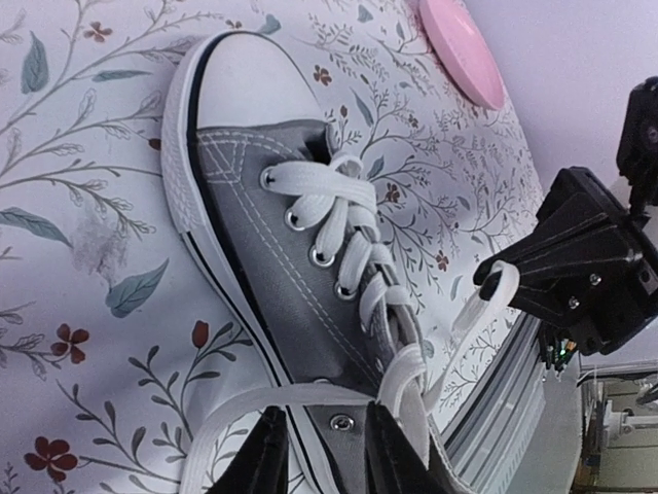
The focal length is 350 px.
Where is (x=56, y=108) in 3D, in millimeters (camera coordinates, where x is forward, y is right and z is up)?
(109, -112, 56)

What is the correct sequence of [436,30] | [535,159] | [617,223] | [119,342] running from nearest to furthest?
[119,342]
[617,223]
[436,30]
[535,159]

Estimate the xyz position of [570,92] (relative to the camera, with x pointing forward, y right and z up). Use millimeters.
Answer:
(524, 473, 291)

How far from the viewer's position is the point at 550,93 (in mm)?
553

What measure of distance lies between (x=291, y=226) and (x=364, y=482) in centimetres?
10.9

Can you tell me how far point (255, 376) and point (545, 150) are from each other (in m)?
0.697

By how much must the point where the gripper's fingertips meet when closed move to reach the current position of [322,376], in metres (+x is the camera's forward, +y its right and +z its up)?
(0.029, -0.002, 0.003)

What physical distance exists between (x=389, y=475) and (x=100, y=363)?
108 millimetres

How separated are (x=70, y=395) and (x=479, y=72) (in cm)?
55.6

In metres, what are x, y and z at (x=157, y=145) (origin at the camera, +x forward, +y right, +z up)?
(0.139, -0.074, 0.043)

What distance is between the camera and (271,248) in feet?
0.394

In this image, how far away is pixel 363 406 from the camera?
0.119 m

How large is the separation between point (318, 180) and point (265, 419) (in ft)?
0.246

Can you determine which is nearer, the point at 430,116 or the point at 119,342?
the point at 119,342

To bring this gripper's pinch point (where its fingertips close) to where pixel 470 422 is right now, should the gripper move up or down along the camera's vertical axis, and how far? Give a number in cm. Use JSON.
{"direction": "down", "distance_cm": 10.7}

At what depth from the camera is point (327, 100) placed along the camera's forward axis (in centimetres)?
21.8

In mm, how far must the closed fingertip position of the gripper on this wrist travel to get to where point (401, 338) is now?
38

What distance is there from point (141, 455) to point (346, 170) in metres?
0.139

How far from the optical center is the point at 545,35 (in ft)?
1.701

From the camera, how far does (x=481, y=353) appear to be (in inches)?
11.57

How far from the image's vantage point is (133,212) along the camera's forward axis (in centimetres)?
12.7

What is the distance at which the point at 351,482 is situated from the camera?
12.8 cm

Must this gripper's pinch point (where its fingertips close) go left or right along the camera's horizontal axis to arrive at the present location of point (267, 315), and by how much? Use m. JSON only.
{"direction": "left", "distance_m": 0.021}

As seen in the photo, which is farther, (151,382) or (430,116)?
(430,116)

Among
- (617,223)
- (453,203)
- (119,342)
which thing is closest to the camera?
(119,342)

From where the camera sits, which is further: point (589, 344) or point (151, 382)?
point (589, 344)

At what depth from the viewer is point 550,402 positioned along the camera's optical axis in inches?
17.32
